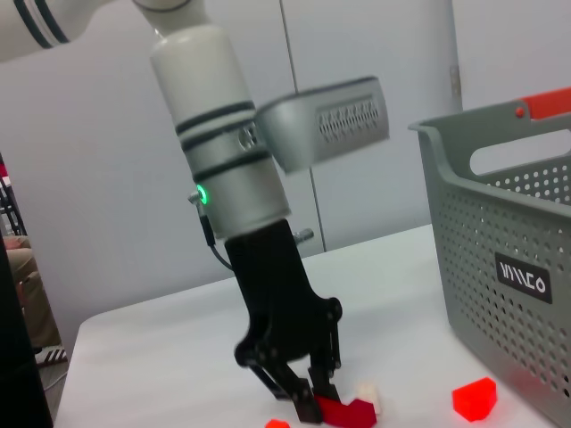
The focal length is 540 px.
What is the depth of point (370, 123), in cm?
37.7
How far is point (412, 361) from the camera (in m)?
0.474
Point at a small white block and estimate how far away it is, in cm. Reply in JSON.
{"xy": [368, 392], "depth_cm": 43.4}
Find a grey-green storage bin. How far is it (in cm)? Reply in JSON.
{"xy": [502, 223], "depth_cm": 35.2}
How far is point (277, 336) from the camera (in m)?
0.385
